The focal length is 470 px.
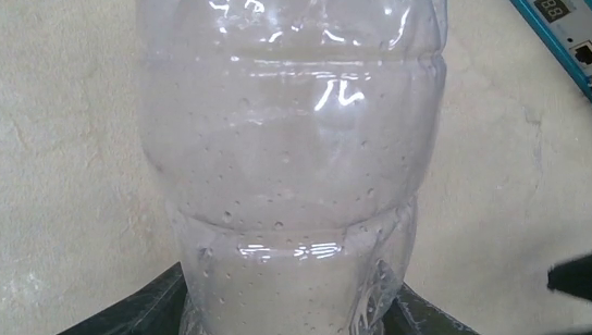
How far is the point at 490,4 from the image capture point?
0.910 ft

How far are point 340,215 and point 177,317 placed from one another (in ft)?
0.165

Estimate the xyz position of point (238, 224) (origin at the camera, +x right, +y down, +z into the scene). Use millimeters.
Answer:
(-12, 12, 97)

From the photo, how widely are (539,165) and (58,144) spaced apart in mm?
254

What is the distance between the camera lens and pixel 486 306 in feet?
0.817

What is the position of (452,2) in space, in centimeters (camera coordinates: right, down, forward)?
(8.9, -9.4, 26.9)

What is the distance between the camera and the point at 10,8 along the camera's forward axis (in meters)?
0.197

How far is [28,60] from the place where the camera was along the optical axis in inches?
7.71

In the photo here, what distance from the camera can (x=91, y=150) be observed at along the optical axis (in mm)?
199

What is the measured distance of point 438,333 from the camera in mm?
83

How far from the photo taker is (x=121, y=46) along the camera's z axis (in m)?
0.208

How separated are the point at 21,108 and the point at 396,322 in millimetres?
174

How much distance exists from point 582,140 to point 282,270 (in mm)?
266

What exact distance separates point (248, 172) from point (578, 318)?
0.264 meters

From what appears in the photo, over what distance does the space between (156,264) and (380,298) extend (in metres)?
0.122

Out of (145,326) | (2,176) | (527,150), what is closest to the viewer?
(145,326)

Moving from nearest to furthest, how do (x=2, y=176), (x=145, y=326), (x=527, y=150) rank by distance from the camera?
1. (x=145, y=326)
2. (x=2, y=176)
3. (x=527, y=150)

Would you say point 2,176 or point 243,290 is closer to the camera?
point 243,290

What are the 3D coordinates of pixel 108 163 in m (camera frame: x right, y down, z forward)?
(-0.079, -0.001, 0.200)

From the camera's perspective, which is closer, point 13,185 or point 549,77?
point 13,185

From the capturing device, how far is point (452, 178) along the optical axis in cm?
25.3

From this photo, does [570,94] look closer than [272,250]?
No

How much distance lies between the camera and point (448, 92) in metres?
0.260
